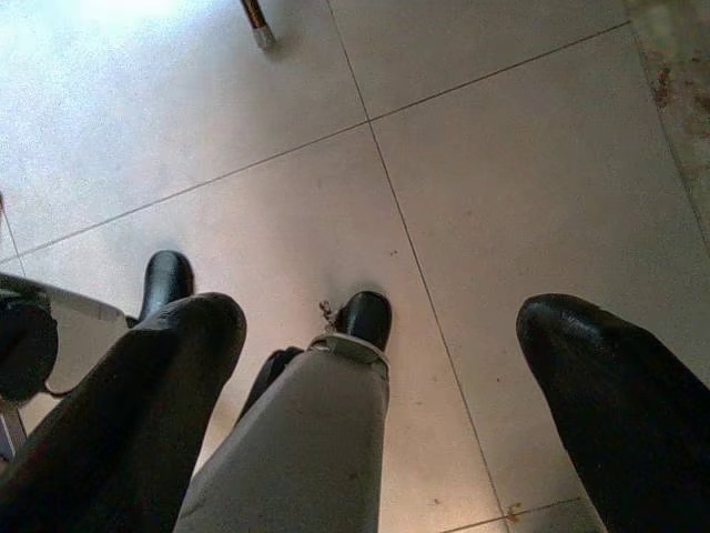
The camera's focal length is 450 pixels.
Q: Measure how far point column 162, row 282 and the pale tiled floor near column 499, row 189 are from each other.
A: 48.6 cm
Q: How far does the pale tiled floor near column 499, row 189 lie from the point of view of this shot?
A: 61.1 cm
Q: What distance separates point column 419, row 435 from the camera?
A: 63.9 cm
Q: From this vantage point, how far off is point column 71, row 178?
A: 66.9 cm
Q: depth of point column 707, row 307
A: 60.8 cm
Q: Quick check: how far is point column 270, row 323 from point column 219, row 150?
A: 25.7 cm
